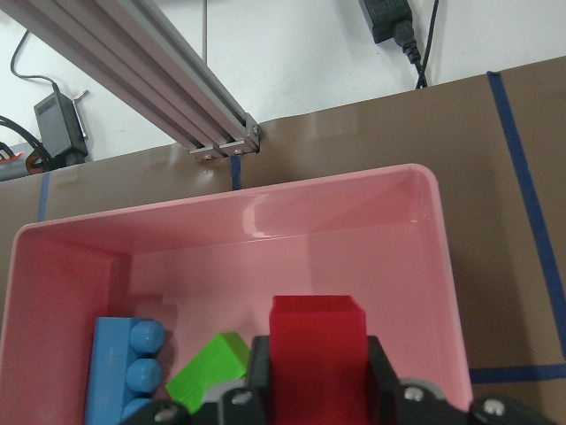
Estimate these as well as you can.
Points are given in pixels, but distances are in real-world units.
> Please estimate how far the spot at 332,304 lies from the spot at 256,271. Use a full sentence.
Measured in 3D, the distance from the spot at 332,304 to the spot at 256,271 is 21.9 centimeters.
> Between the spot at 256,271 and the spot at 332,304, which is nearer the lens? Use a full sentence.
Of the two, the spot at 332,304 and the spot at 256,271, the one nearest the camera is the spot at 332,304.
> the depth at the spot at 423,368? Use a full sentence.
The spot at 423,368 has a depth from the camera of 30.4 centimeters.
> Work out how far the spot at 96,202 is from the camera's viewpoint. Answer in a sentence.
The distance from the camera to the spot at 96,202 comes out to 44.7 centimeters.
> Checking: how far is the spot at 534,298 from the spot at 286,97? Use a full sentence.
The straight-line distance between the spot at 534,298 and the spot at 286,97 is 33.5 centimeters.
> Is the distance from the camera to the spot at 172,318 smaller than the distance from the camera to the spot at 286,97? Answer yes or no.
Yes.
> Depth estimate for the spot at 534,298, please. Use a full sentence.
In camera coordinates, the spot at 534,298 has a depth of 29.5 centimeters.
